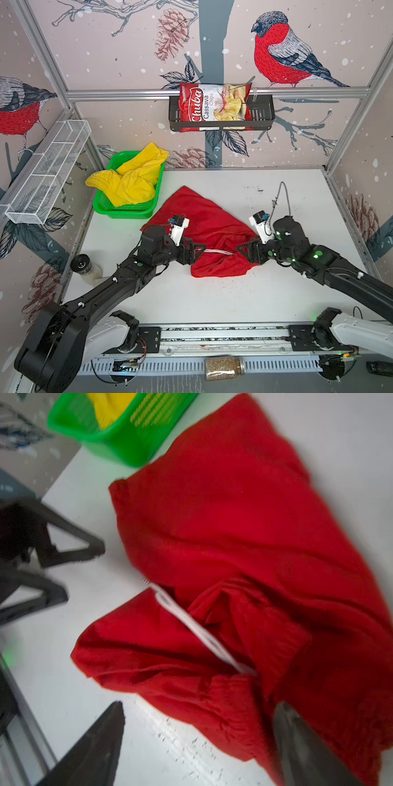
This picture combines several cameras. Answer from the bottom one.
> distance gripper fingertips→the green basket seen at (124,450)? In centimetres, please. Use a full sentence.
From the fingertips, the distance to the green basket seen at (124,450) comes to 42.7 centimetres.
